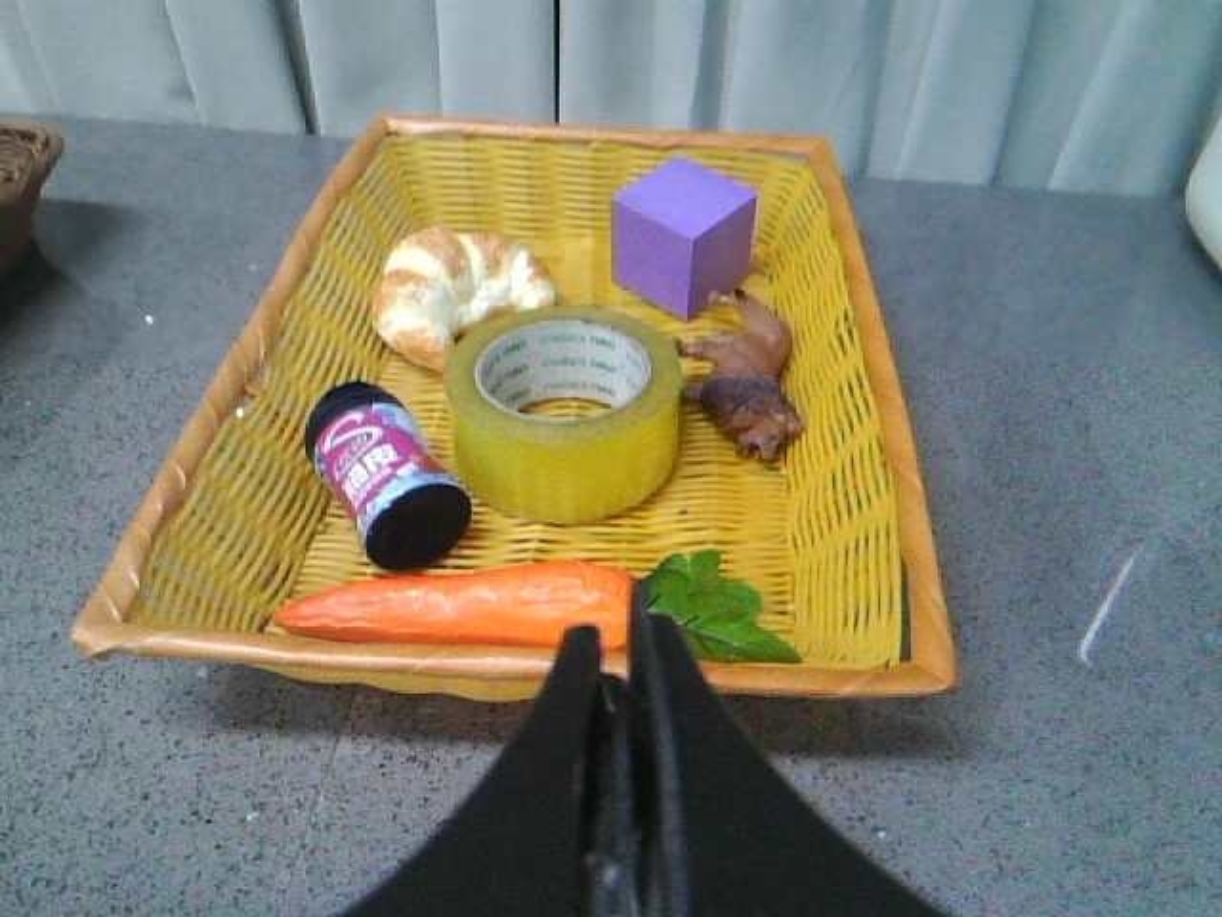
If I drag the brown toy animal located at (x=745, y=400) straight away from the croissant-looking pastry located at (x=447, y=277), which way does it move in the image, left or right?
right
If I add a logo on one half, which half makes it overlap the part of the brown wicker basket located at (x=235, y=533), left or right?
left
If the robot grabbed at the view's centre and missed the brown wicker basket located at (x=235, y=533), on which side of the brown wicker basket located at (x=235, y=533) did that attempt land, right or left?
right
